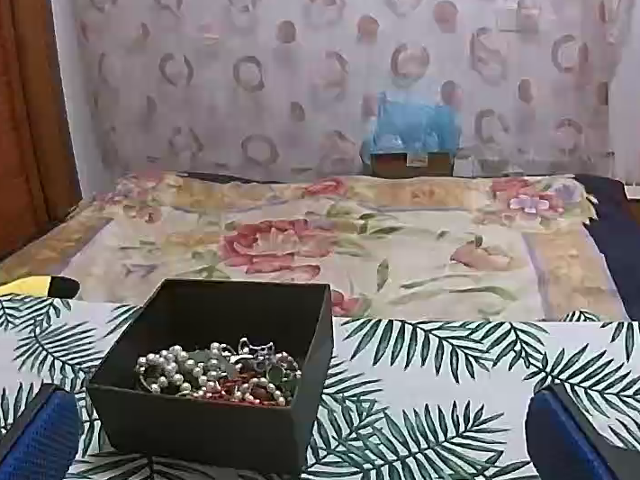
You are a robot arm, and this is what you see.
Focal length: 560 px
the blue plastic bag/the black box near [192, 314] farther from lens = the blue plastic bag
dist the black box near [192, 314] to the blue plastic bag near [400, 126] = 178.8 cm
